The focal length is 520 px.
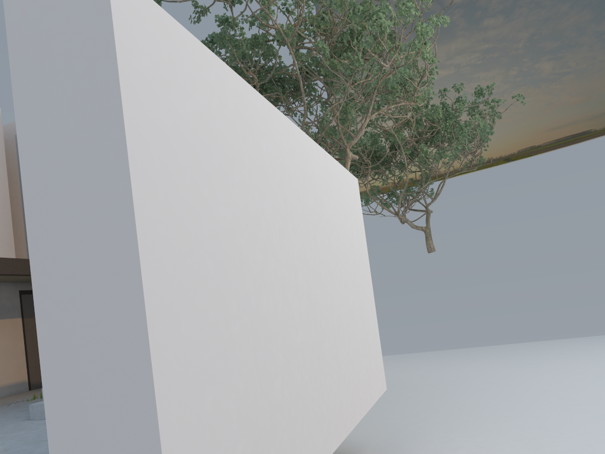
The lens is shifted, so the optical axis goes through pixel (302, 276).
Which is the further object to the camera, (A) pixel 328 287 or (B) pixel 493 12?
(B) pixel 493 12

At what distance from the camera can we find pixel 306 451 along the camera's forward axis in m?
3.11

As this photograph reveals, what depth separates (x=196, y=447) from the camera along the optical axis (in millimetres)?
1987

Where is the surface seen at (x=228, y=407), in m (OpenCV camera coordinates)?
(-0.32, 0.57, 2.27)

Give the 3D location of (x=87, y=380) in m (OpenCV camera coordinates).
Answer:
(-0.77, 0.38, 1.88)

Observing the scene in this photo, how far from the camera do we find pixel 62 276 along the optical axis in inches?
75.7

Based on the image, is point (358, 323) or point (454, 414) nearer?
point (358, 323)

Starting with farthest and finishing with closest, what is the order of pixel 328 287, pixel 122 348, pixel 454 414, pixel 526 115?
1. pixel 526 115
2. pixel 454 414
3. pixel 328 287
4. pixel 122 348

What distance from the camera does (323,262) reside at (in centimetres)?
404

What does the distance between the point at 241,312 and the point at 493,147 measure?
1720 cm

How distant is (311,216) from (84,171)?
2176 mm

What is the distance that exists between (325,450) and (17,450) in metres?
2.83

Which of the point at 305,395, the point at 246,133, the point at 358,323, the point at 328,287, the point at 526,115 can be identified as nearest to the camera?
the point at 246,133

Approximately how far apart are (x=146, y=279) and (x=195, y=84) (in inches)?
42.1

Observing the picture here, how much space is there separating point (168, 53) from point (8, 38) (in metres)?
0.60

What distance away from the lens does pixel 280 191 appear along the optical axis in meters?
3.32

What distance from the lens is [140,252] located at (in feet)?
6.00

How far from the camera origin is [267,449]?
2592mm

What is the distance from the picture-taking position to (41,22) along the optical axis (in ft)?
6.45

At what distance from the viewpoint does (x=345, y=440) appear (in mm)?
6290

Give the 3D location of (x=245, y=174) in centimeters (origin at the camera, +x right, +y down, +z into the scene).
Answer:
(-31, -55, 282)

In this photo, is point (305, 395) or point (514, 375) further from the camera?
point (514, 375)

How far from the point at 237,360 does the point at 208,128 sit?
3.62 ft
